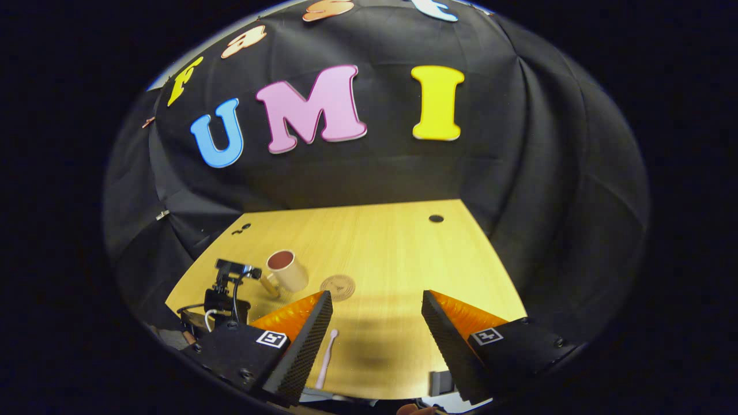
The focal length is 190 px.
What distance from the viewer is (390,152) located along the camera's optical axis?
0.597 meters

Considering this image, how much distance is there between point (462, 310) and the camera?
0.098m

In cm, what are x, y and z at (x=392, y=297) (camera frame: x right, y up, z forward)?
(4.8, -20.3, 34.8)

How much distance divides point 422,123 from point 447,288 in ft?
1.763

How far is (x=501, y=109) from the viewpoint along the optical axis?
1.386ft

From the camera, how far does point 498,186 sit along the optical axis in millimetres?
627

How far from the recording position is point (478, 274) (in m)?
0.351

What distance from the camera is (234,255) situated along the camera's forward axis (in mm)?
543

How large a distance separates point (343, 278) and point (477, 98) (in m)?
0.739

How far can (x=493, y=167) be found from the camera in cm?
57.7

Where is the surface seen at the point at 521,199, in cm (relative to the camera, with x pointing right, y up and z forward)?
(60.5, 5.8, 55.3)

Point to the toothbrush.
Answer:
[327, 355]

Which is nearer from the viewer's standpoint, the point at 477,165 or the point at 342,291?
the point at 342,291

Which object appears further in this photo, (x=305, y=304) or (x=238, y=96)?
(x=238, y=96)

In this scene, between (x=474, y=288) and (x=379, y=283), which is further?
(x=379, y=283)

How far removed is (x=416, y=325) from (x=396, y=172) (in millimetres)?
549

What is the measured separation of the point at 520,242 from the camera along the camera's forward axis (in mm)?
577

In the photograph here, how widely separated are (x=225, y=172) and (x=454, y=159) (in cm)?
97.6
